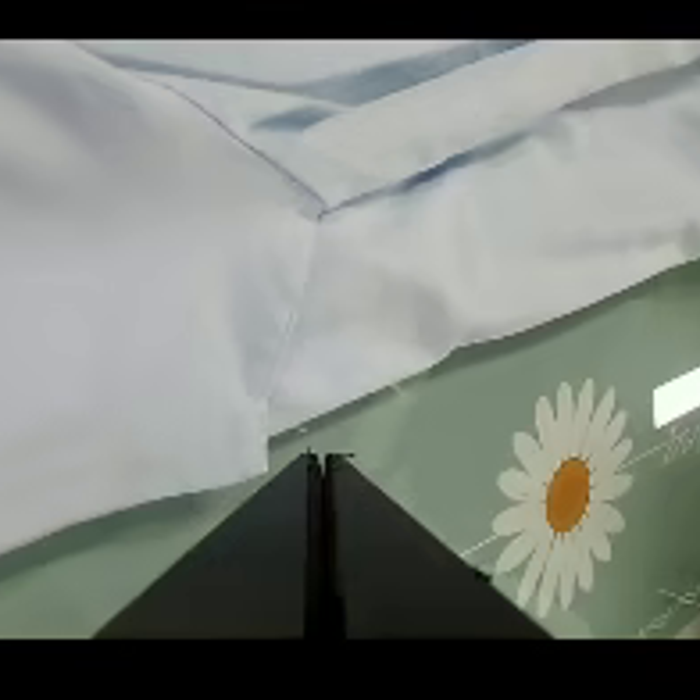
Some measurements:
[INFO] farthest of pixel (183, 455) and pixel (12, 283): pixel (183, 455)
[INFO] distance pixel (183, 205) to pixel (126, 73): 4.1 centimeters
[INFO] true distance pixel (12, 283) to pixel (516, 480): 25.0 centimeters
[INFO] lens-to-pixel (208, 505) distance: 28.0 centimeters
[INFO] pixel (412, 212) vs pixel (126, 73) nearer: pixel (126, 73)
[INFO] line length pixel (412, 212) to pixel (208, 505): 13.2 centimeters
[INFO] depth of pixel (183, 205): 25.8 centimeters
